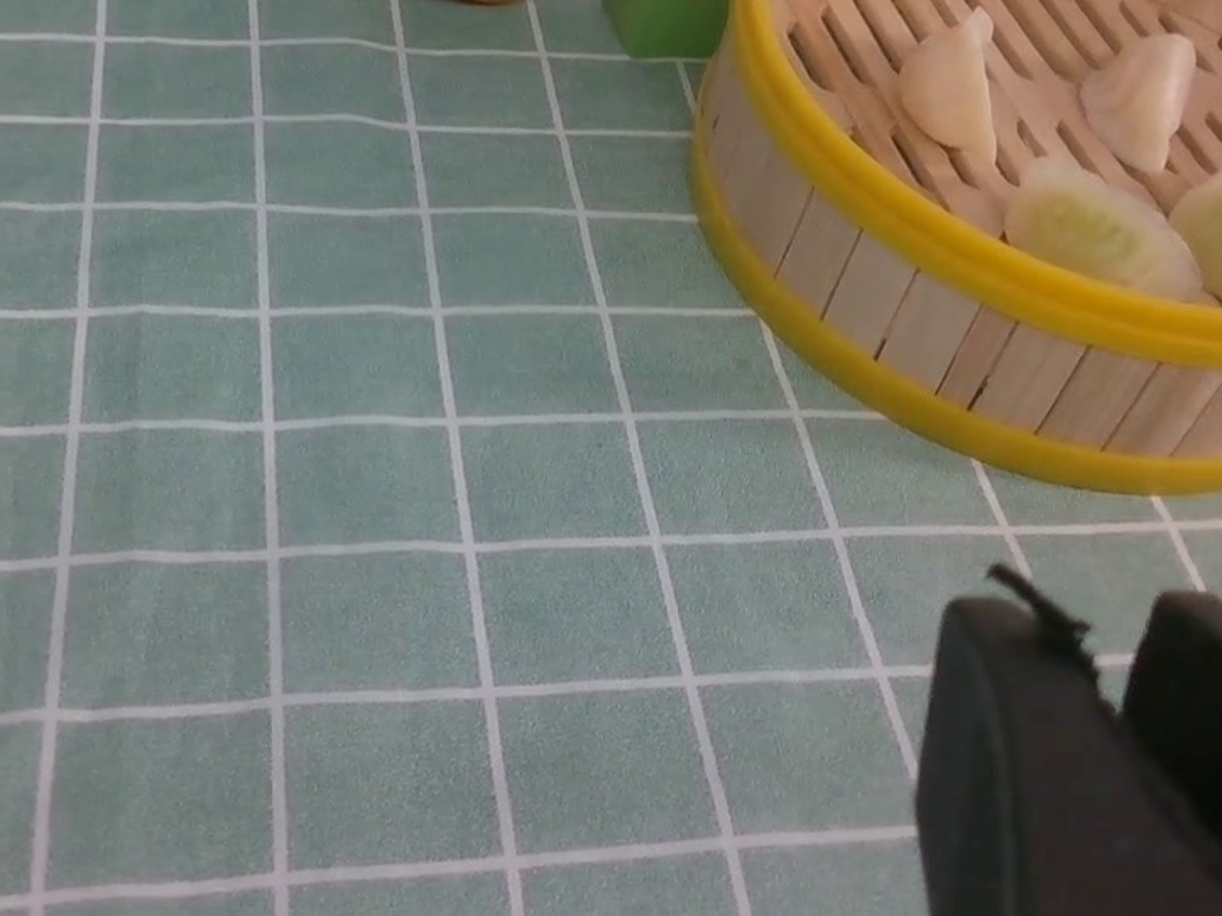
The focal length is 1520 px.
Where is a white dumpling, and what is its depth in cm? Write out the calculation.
Location: (942, 68)
Opposite edges: (899, 88), (987, 86)
Apparent size = √((987 − 899)² + (88 − 86)²) = 88 px
Real size ≈ 2.5 cm
Distance = focal length × real size ÷ apparent size = 1520 × 2.5 ÷ 88 = 43.2 cm
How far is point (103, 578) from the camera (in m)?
0.353
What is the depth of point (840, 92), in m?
0.473
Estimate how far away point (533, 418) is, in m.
0.404
